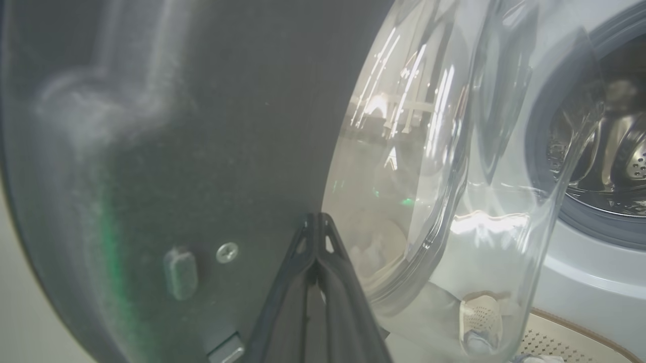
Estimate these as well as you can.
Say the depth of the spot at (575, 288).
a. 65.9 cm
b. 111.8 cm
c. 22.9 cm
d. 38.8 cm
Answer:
d
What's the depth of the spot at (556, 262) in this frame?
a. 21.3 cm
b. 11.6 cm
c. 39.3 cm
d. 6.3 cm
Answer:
c
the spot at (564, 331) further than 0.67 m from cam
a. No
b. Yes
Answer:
a
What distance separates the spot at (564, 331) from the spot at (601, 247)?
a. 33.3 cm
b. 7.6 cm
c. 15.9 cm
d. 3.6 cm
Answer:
c
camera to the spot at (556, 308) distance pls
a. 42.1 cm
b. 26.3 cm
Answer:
a
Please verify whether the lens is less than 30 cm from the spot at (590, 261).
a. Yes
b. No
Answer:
b
